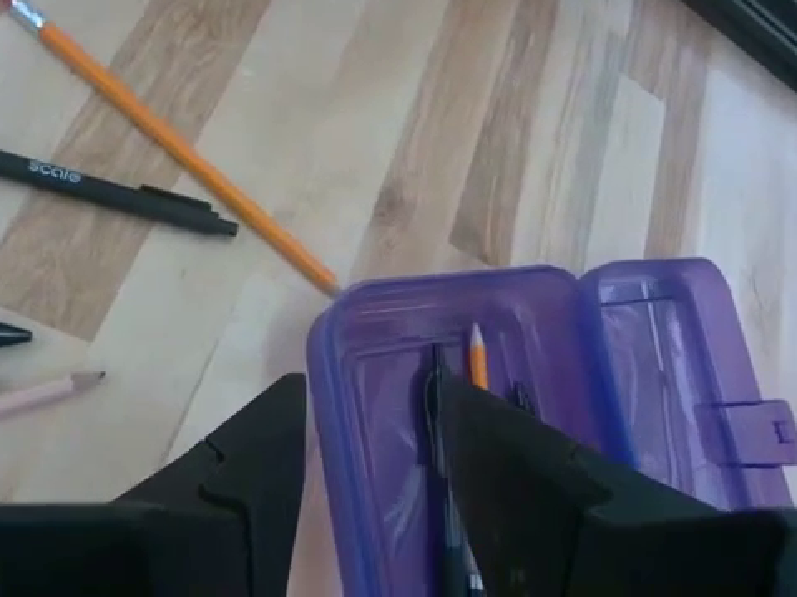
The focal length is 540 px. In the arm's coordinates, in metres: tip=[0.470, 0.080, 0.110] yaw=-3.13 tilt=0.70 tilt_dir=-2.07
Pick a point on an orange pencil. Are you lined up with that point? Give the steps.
Orange pencil: pixel (479, 359)
Spot straight below the gripper: (236, 414)
Error right in the image ≈ 0.114 m
Error up in the image ≈ 0.028 m
Image right, in the arm's axes = (cos(yaw), sin(yaw)) = (cos(-3.13), sin(-3.13)) = (-1.000, -0.012)
Image up, in the arm's axes = (-sin(yaw), cos(yaw)) = (0.012, -1.000)
Move = error right * image right + error up * image up = 0.114 * (-1.000, -0.012) + 0.028 * (0.012, -1.000) = (-0.114, -0.029) m
Target = tip + move = (0.470, 0.080) + (-0.114, -0.029) = (0.356, 0.051) m
Distance to move = sqrt((-0.114)^2 + (-0.029)^2) = 0.118 m
Lined up (within 0.02 m)? 0.118 >= 0.02, so no
